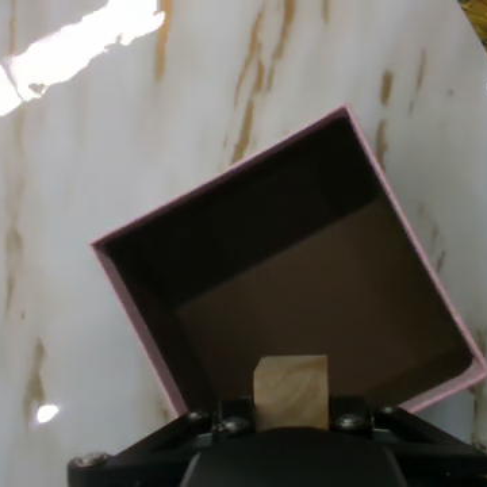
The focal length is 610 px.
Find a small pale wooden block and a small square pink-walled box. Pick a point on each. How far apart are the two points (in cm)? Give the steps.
Small pale wooden block: at (291, 378), depth ≈ 14.5 cm
Small square pink-walled box: at (273, 265), depth ≈ 36.0 cm
Offset across the image ≈ 2.2 cm
Depth offset = 36.0 - 14.5 = 21.5 cm
Distance = √(offset across the image² + depth offset²) = √(2.2² + 21.5²) = 21.6 cm
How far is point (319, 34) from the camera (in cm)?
36.1
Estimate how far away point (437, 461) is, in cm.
12.2
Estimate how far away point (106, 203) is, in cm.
36.9
